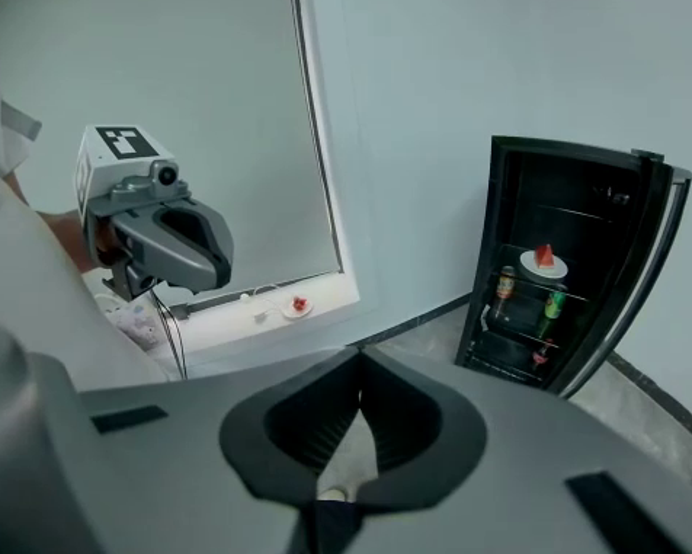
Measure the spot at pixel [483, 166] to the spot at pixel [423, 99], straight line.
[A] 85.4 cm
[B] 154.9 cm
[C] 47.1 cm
[C] 47.1 cm

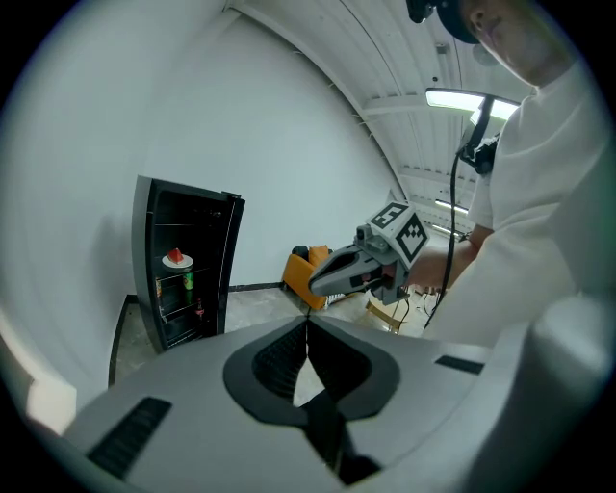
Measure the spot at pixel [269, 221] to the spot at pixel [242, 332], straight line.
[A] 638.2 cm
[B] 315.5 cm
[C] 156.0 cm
[C] 156.0 cm

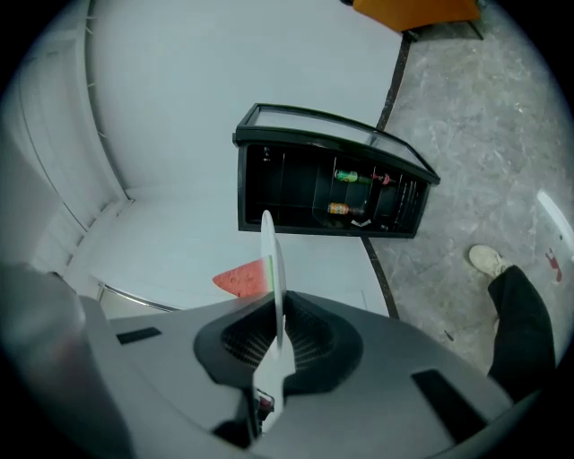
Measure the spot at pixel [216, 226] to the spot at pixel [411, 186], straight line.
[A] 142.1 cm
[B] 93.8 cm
[A] 142.1 cm

